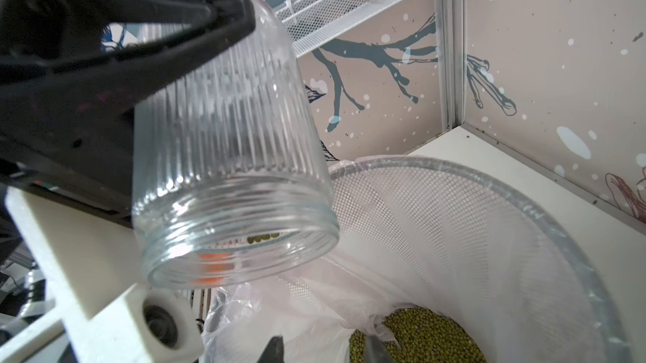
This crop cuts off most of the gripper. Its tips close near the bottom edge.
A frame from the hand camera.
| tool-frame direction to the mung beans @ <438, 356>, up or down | down |
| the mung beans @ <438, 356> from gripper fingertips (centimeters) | 30.1 |
